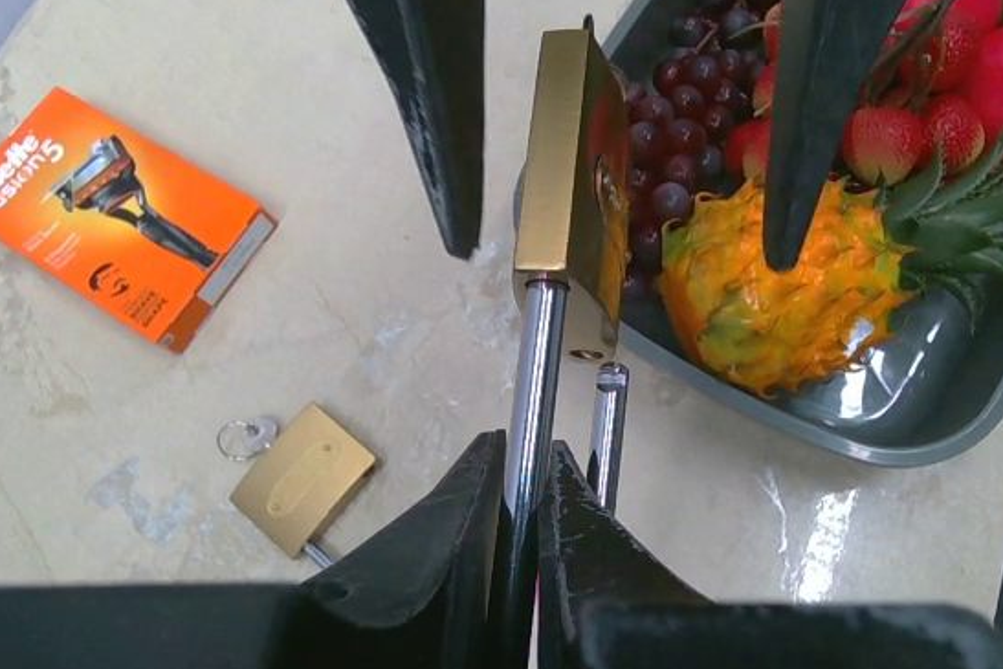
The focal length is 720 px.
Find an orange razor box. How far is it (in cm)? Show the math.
Position in the image: (112, 211)
Edges: (68, 285), (159, 147)
Size in the image = sqrt((159 - 68)**2 + (285 - 147)**2) = 165 px
Real size ~ 9.7 cm
Distance = focal length * real size / size in the image = 720 * 9.7 / 165 = 42.3 cm
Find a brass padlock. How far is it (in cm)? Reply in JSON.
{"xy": [573, 228], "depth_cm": 11.2}
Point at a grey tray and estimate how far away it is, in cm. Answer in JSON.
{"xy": [936, 389], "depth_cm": 36.1}
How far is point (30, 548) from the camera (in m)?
0.387
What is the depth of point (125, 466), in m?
0.397
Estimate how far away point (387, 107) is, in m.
0.458
